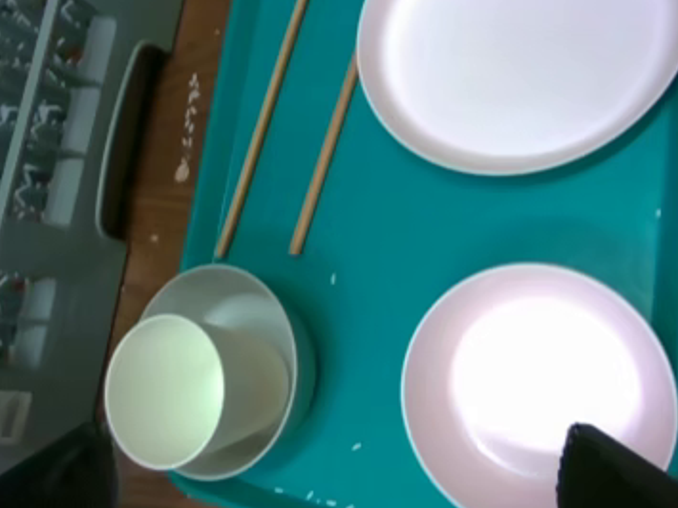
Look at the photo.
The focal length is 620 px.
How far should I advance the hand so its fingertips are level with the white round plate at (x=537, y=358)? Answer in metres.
0.180

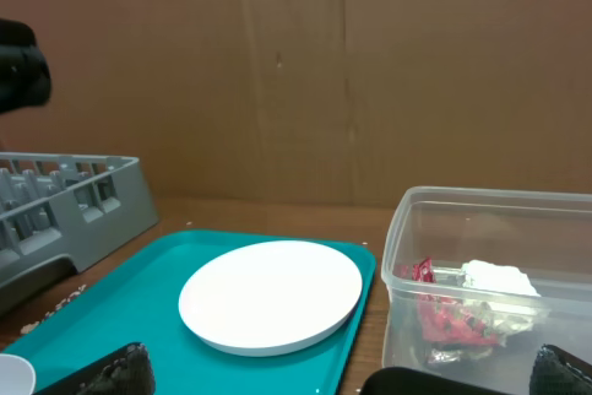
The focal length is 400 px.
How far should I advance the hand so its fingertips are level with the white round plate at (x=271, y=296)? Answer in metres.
0.275

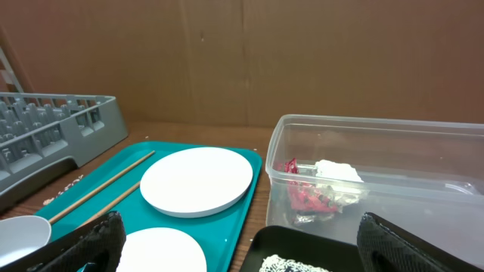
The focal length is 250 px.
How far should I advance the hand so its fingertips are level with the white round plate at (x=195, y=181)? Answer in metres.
0.277

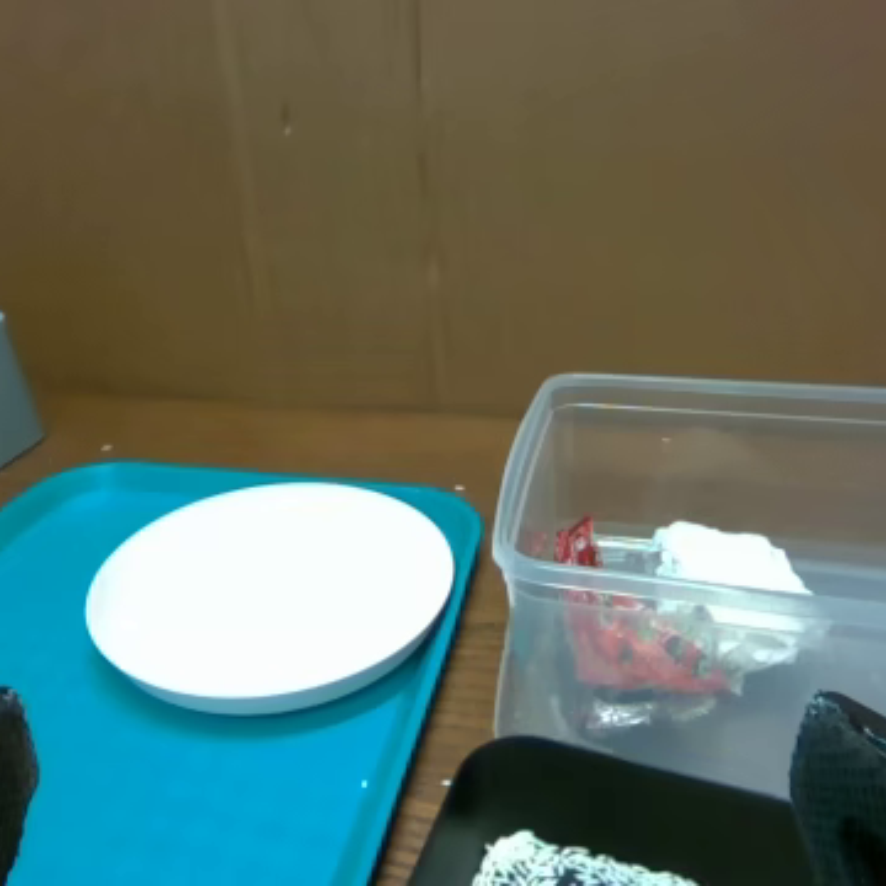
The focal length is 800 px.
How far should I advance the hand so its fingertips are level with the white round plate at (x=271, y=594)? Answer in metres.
0.274

